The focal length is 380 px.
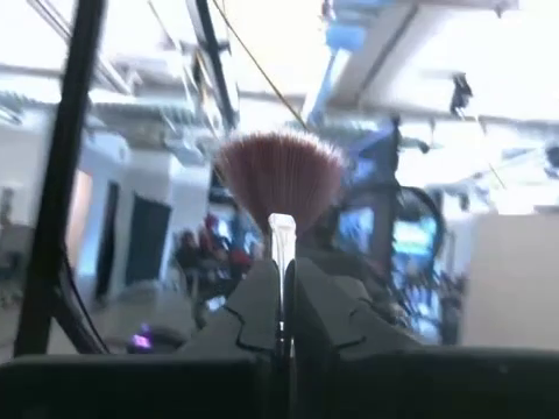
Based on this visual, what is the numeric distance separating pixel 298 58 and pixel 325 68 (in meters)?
0.307

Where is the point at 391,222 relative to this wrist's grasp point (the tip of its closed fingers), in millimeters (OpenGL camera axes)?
(239, -10, -729)

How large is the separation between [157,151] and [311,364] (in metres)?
4.911

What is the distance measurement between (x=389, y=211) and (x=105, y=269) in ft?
14.061

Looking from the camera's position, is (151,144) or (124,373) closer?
(124,373)

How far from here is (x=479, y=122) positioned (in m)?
4.315

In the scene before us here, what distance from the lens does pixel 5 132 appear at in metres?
4.093

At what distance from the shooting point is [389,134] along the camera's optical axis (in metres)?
0.881

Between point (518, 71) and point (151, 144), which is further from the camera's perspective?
point (151, 144)

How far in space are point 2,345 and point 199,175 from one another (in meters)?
2.714

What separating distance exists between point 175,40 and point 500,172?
3.776 metres

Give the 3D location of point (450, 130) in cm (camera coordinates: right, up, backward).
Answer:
(186.8, 86.7, -435.6)

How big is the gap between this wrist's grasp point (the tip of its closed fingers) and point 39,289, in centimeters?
51.6

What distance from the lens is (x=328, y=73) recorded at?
395.6cm

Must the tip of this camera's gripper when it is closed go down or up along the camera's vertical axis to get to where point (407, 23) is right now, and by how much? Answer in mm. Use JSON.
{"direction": "up", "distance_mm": 1640}

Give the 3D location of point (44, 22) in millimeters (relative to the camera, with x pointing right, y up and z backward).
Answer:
(-2340, 1868, -3543)

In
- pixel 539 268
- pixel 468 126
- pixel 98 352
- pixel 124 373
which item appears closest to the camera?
pixel 124 373

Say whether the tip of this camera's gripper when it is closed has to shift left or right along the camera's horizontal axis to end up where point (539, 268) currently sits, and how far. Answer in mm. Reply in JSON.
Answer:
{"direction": "right", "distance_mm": 266}

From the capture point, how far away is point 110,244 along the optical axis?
4451 millimetres

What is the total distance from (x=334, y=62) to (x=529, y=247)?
12.243ft

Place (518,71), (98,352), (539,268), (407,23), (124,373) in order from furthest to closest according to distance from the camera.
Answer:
(518,71)
(407,23)
(98,352)
(539,268)
(124,373)

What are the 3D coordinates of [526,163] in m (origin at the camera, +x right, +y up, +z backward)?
(2.704, 0.504, -4.403)

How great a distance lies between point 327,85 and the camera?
13.396ft

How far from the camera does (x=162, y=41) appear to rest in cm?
362.9

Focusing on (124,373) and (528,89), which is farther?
(528,89)

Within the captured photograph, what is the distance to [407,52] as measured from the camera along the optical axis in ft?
12.210

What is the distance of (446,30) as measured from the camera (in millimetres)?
3460
